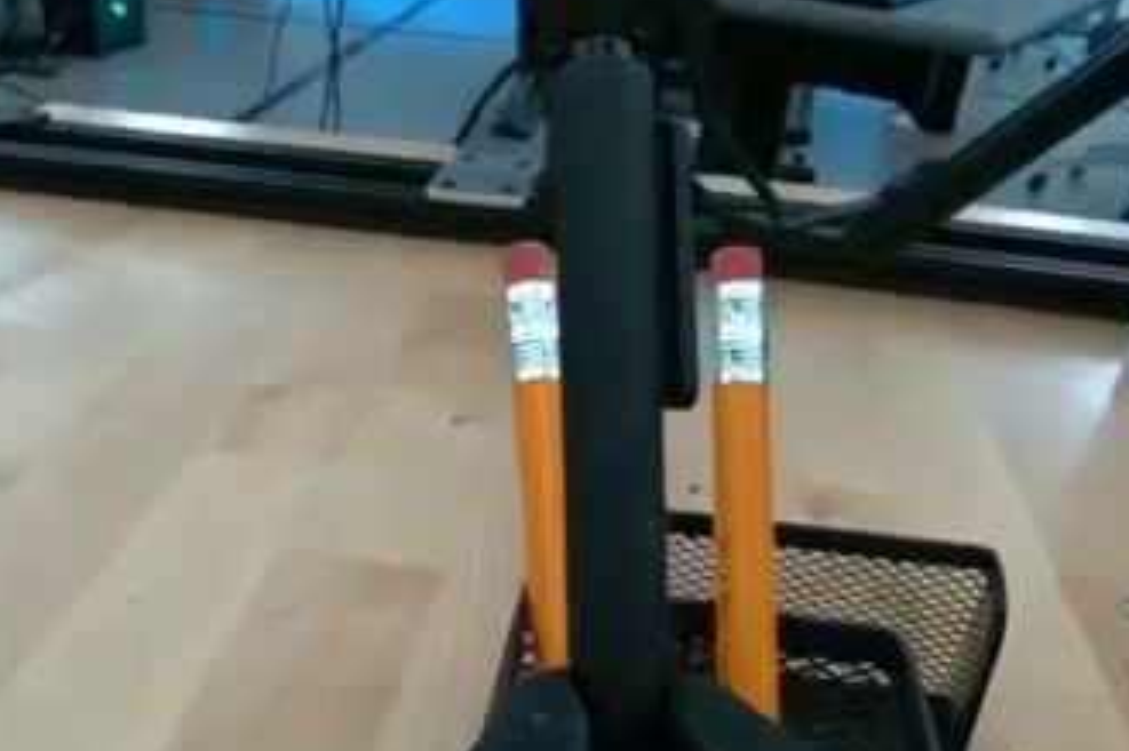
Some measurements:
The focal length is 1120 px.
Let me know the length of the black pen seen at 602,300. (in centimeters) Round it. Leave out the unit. 6
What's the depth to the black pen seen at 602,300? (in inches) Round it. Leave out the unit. 4
